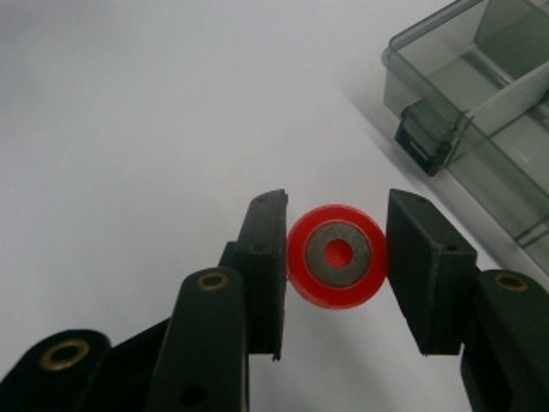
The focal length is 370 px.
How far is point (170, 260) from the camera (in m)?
0.177
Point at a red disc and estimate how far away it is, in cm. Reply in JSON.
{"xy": [330, 296], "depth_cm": 8.6}
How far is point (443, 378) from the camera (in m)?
0.147
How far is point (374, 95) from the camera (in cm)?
20.1
